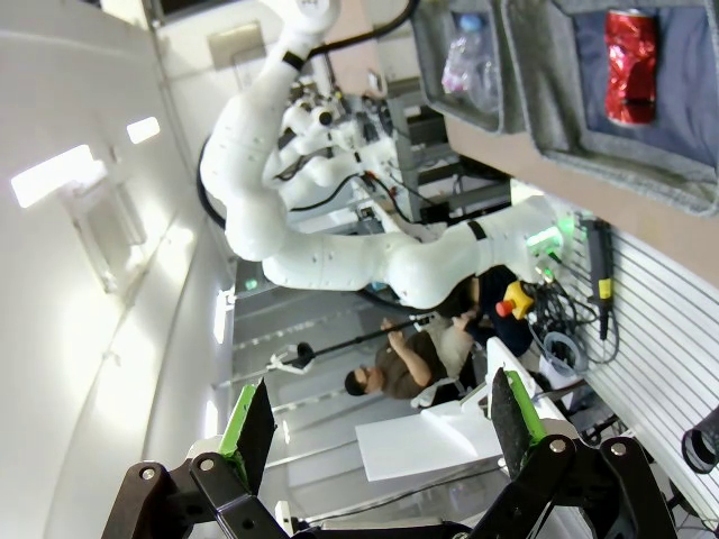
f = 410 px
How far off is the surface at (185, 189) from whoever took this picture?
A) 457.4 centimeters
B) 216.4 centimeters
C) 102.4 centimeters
A)
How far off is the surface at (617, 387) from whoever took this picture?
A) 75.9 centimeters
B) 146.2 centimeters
A)
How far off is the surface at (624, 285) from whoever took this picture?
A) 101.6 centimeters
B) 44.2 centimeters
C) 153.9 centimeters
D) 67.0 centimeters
D)
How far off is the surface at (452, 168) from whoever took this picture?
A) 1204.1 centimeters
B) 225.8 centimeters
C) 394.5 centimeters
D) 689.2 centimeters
B)
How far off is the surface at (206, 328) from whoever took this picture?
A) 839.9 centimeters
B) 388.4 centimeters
B)
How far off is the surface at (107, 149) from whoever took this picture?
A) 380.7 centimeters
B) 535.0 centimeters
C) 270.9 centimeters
C)
